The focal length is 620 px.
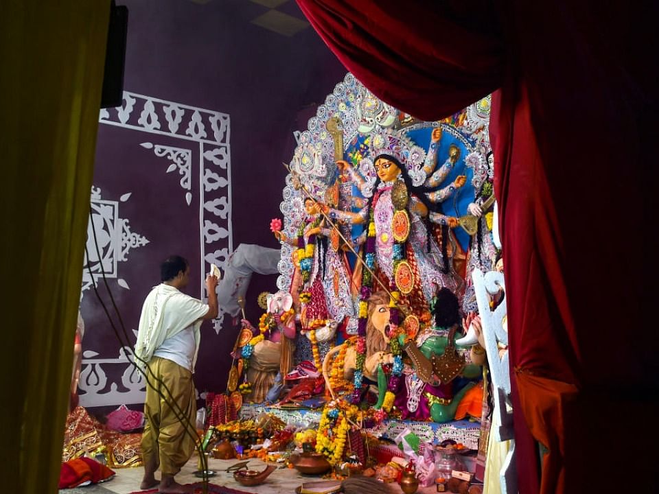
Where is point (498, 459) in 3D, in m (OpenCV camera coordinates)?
(0.86, 1.08, 3.18)

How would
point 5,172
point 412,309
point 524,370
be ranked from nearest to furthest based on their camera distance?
1. point 5,172
2. point 524,370
3. point 412,309

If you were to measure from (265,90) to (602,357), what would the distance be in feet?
21.9

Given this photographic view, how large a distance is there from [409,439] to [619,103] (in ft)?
11.3

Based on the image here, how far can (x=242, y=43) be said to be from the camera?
830cm

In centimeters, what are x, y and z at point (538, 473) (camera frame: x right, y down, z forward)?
(86, 93, 256)

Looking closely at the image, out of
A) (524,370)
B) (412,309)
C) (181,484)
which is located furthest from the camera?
(412,309)

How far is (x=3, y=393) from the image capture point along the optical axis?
1334 millimetres

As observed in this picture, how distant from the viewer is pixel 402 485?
4379 millimetres

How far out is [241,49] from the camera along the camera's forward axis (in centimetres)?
828

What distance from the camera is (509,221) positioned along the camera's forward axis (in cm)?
268

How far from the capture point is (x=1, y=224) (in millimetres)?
1361

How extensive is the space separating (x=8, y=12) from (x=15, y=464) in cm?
102

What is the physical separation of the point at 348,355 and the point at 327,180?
206cm

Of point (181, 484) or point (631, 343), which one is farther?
point (181, 484)

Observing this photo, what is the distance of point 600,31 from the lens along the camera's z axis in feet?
8.90

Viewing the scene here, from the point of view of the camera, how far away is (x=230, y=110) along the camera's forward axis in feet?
26.9

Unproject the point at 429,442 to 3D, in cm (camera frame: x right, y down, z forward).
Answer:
(81, 159, 506)

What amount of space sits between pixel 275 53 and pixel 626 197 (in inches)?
258

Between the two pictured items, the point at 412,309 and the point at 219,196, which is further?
the point at 219,196

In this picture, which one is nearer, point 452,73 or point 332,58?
point 452,73

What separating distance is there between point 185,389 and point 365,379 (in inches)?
78.5

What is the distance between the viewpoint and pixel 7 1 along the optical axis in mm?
1385
